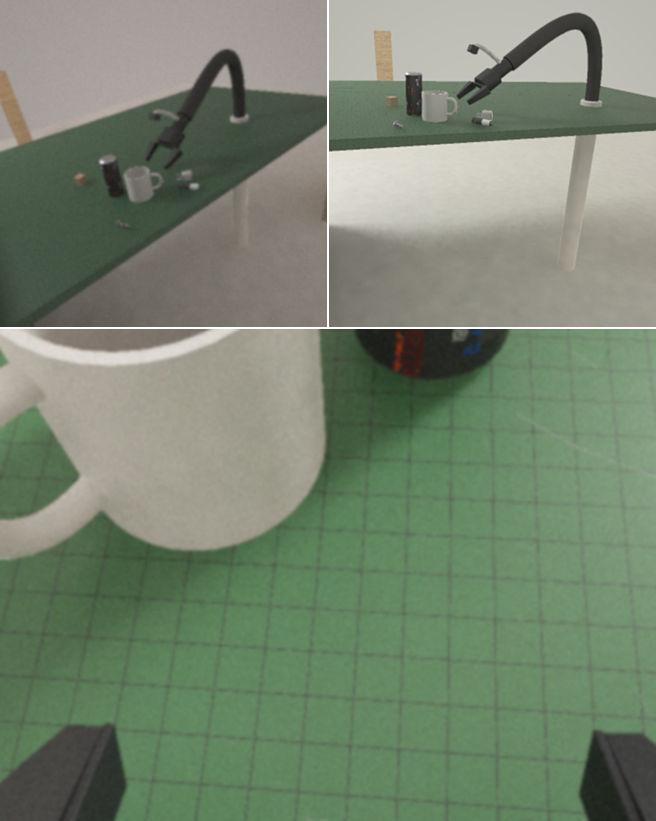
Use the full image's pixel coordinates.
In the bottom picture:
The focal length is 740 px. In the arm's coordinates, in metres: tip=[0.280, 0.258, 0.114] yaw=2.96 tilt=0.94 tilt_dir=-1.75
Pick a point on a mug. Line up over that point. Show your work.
Mug: at (147, 417)
Where the gripper would land, going straight down: (350, 791)
Offset right in the picture ≈ -0.044 m
Offset up in the picture ≈ 0.070 m
Picture right, in the arm's axes = (cos(yaw), sin(yaw)) = (cos(2.96), sin(2.96)) = (-0.984, 0.181)
Picture up, in the arm's axes = (-sin(yaw), cos(yaw)) = (-0.181, -0.984)
Move = offset right * picture right + offset up * picture up = -0.044 * (-0.984, 0.181) + 0.070 * (-0.181, -0.984) = (0.031, -0.077) m
New position = tip + move = (0.280, 0.258) + (0.031, -0.077) = (0.311, 0.181) m
Distance to move = sqrt(0.031^2 + (-0.077)^2) = 0.083 m
Lined up already (within 0.02 m)? 0.083 >= 0.02, so no
